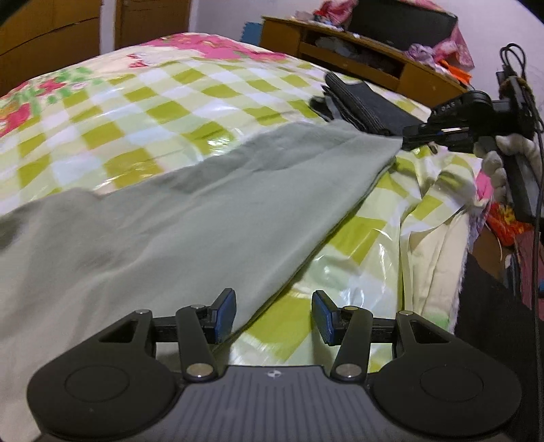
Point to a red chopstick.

I don't see any red chopstick in this image.

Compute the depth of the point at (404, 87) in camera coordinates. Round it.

about 93 cm

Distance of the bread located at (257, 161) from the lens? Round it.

This photo doesn't show any bread.

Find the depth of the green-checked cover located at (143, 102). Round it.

about 35 cm

